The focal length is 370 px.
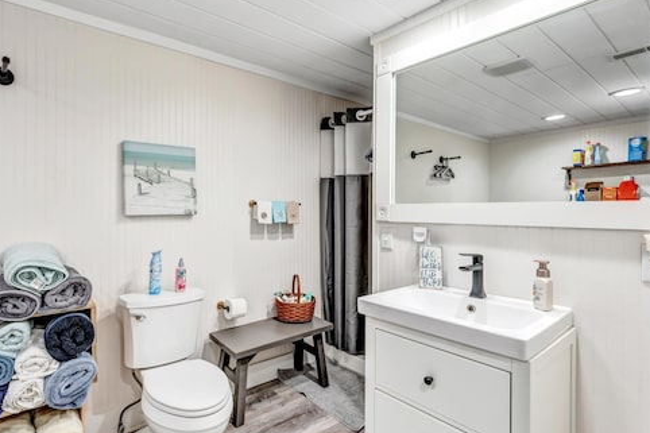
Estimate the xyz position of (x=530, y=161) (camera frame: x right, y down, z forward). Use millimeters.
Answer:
(832, -227, 1593)

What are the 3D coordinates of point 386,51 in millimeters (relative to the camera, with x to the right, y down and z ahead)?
(326, -904, 2060)

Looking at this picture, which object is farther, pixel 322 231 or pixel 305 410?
pixel 322 231

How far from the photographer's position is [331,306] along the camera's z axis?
2.90 meters

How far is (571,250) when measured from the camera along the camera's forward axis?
1.48 metres

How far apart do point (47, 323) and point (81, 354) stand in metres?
0.23

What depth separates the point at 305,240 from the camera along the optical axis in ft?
9.31

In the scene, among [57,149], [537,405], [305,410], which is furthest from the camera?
[305,410]

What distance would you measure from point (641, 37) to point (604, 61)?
0.11m

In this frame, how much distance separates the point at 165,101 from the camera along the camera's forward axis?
6.74 feet

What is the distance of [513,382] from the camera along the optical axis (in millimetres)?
1162

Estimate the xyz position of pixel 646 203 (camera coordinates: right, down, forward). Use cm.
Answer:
(104, -4, 131)

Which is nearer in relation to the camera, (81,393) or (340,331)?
(81,393)

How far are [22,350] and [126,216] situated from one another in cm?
78

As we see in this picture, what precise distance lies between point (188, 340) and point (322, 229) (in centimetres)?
136

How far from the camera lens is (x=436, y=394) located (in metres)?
1.34

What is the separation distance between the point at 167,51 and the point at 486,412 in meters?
2.29

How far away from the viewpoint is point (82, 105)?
1.78 metres

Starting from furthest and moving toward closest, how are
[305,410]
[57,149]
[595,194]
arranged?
[305,410]
[57,149]
[595,194]

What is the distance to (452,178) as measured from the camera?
6.02 feet

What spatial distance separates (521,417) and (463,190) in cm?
95

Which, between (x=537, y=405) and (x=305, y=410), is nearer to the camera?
(x=537, y=405)

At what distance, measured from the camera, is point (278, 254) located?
2.65 m
